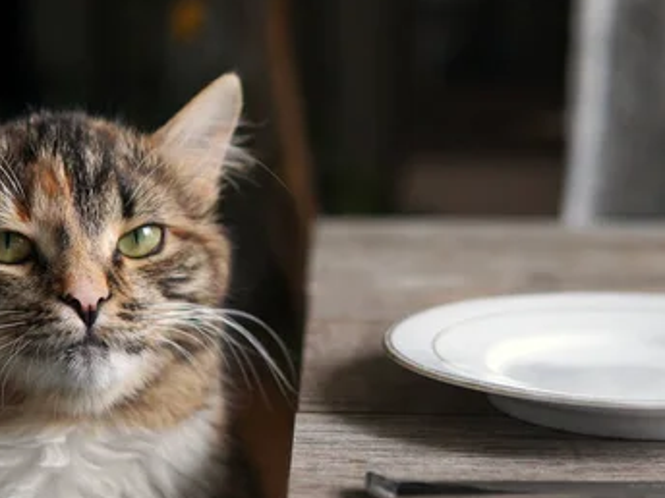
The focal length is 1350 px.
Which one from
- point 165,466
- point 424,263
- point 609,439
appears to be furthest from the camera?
point 424,263

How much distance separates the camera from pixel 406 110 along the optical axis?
389cm

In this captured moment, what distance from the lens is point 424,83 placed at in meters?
3.92

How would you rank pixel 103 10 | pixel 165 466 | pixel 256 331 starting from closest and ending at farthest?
1. pixel 165 466
2. pixel 256 331
3. pixel 103 10

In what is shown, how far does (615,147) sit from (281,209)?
31.5 inches

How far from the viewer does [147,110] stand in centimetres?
321

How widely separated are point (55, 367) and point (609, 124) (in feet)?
5.27

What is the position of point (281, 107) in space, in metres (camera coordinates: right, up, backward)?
(-0.11, 0.29, -2.78)

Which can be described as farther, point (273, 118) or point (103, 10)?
point (103, 10)

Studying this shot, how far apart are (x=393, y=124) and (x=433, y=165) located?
200 millimetres

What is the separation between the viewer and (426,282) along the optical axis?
4.12ft

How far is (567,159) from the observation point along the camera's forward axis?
2.41 m

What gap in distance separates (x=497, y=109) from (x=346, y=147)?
20.8 inches

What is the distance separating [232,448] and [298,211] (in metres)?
1.77

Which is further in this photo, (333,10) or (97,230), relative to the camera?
(333,10)

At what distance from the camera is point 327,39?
3770 mm

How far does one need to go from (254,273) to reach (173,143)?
1.81 meters

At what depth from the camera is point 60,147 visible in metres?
0.97

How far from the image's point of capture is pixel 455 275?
1284 millimetres

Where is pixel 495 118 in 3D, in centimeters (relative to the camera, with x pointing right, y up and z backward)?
(49, 39, -403)

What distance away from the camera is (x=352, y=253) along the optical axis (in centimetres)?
138

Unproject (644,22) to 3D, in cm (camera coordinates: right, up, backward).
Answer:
(52, 38, -223)

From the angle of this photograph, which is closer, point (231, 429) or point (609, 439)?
point (609, 439)
